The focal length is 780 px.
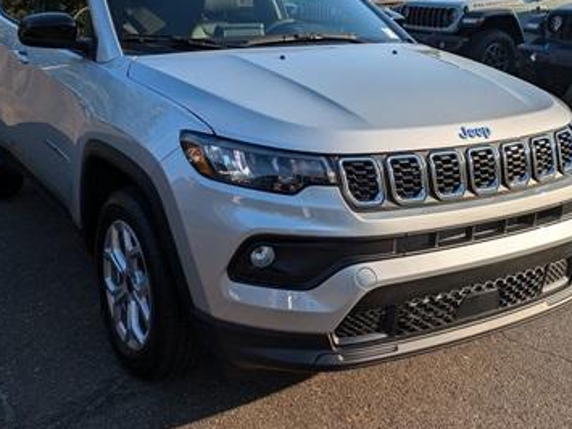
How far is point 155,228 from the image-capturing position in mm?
3029

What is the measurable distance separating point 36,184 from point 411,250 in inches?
107

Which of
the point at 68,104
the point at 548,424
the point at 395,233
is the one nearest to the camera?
the point at 395,233

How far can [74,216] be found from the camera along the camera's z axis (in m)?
3.89

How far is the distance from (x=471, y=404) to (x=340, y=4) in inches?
87.0

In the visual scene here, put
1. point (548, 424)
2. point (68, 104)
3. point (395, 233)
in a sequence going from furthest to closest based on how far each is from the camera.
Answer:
point (68, 104) > point (548, 424) > point (395, 233)

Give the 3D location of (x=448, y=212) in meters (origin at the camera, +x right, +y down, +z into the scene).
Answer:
(0.56, -0.01, 2.75)

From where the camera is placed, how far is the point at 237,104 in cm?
282

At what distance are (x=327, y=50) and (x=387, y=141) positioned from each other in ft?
3.60

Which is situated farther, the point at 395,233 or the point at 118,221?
the point at 118,221

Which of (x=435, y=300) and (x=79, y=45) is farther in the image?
(x=79, y=45)

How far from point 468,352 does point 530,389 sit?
354 mm

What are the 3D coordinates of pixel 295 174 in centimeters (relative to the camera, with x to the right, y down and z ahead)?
(3, -13, 264)

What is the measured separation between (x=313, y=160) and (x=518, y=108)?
985 millimetres

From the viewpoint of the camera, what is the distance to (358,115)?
2.79m

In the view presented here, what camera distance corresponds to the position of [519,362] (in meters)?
3.67

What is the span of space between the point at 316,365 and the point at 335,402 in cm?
69

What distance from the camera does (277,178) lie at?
2.64m

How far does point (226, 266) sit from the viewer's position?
269cm

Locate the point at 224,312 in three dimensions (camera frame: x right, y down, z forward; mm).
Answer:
(-212, 334, 2738)

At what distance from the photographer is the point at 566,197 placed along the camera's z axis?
122 inches

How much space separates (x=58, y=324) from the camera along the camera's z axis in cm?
393

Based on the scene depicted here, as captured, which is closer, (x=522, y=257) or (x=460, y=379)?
(x=522, y=257)
